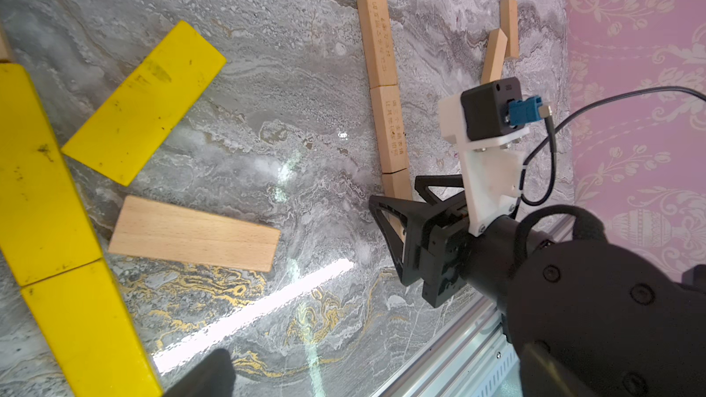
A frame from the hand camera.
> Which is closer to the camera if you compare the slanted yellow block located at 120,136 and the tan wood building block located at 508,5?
The slanted yellow block.
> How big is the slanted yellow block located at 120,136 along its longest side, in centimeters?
8.9 cm.
